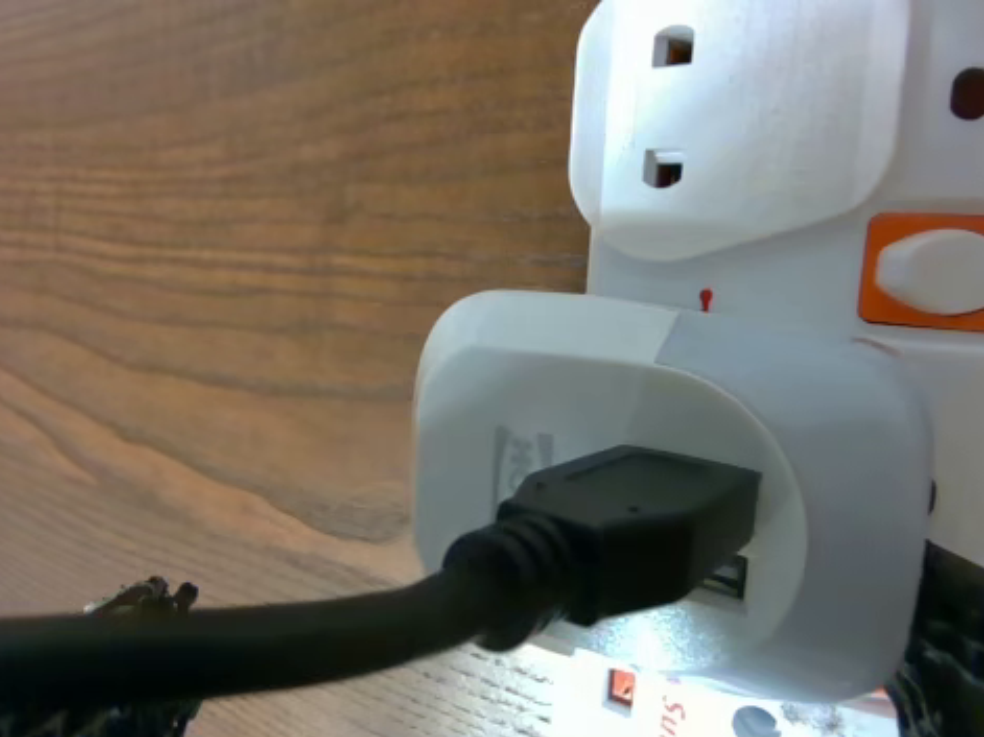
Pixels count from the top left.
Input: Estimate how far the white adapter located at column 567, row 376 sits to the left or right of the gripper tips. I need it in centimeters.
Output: 0.9 centimeters right
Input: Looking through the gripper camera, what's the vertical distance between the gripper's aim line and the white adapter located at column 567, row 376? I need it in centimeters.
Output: 3.6 centimeters up
